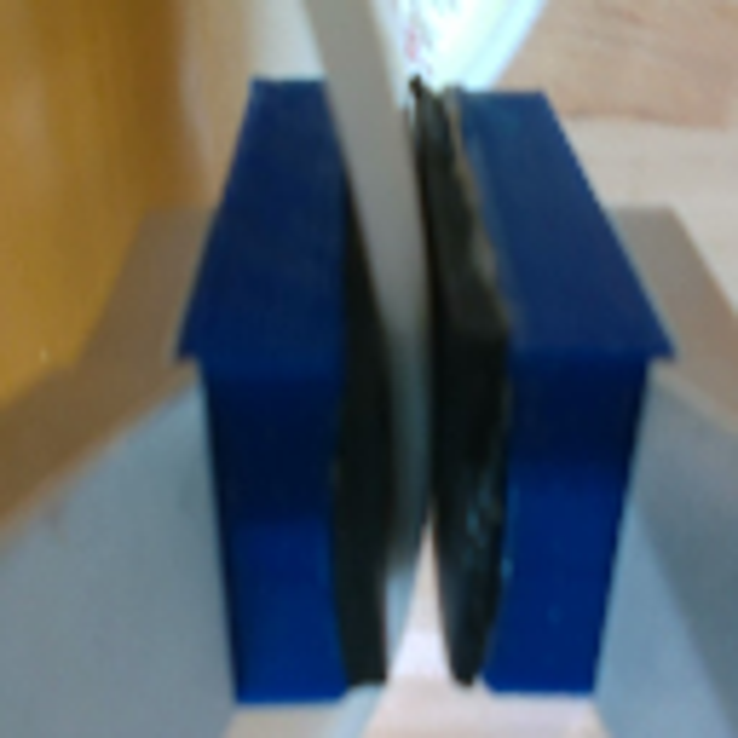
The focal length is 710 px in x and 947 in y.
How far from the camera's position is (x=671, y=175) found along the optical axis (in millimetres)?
283

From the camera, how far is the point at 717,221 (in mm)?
292

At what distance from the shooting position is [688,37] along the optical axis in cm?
25.7

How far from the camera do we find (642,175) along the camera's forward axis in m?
0.283

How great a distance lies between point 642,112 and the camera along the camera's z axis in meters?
0.271

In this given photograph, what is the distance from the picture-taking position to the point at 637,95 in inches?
10.55

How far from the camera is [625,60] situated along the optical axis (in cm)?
26.2

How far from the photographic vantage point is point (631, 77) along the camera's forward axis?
0.869 feet

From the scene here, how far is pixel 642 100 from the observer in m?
0.269
